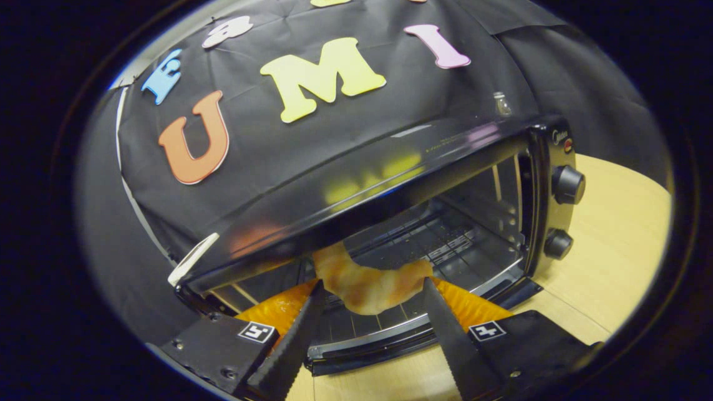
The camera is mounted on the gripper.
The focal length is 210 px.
<question>which one is more distant the spot at (259,172) or the spot at (386,200)
(A) the spot at (259,172)
(B) the spot at (386,200)</question>
<answer>A</answer>
<question>Please compute the straight-line distance between the spot at (412,62) and the open oven near (407,181).
(A) 68.9 centimeters
(B) 45.3 centimeters</question>
<answer>A</answer>
<question>Range to the open oven near (407,181)?
(A) 13.1 centimeters
(B) 8.8 centimeters</question>
<answer>B</answer>
<question>The spot at (386,200) is how far from the spot at (449,165)?
(A) 3.6 centimeters
(B) 16.7 centimeters
(C) 35.8 centimeters
(D) 7.8 centimeters</question>
<answer>A</answer>
<question>Work out how far the spot at (481,101) is from the camera's viewpoint.
(A) 54.9 centimeters
(B) 35.4 centimeters</question>
<answer>A</answer>
